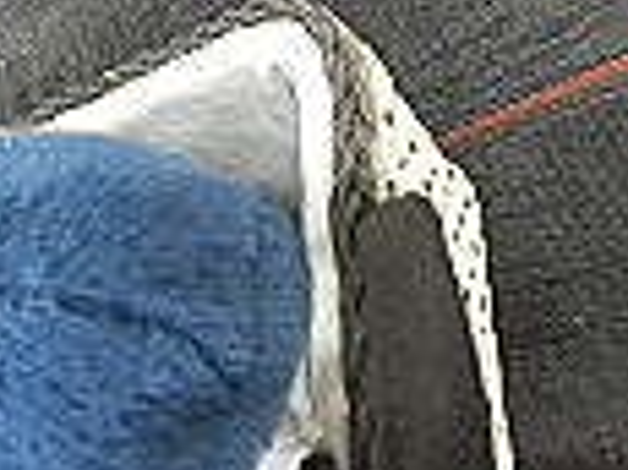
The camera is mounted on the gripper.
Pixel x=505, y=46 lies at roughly 370 millimeters from the camera.
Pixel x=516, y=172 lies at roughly 363 millimeters from the camera.
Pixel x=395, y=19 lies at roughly 408 millimeters from the camera.
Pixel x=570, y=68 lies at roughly 351 millimeters from the camera.
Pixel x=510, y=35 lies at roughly 369 millimeters from the camera.
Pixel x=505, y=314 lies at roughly 361 millimeters from the camera.
